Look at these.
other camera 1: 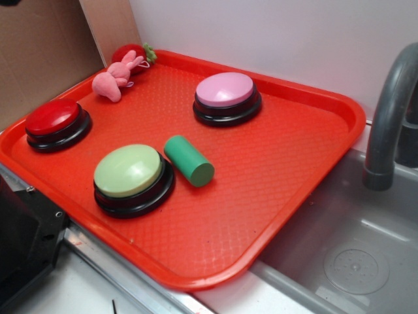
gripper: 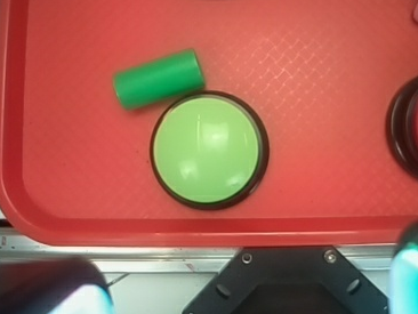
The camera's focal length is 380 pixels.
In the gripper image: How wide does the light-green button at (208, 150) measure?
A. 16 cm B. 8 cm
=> B. 8 cm
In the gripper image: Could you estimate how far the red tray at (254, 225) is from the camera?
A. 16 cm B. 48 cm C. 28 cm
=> C. 28 cm
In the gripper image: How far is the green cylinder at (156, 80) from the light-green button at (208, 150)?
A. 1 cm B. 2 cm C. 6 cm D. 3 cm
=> C. 6 cm
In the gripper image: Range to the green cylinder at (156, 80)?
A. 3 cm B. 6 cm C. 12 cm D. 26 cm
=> D. 26 cm
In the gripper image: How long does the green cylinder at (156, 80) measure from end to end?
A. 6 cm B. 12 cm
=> A. 6 cm
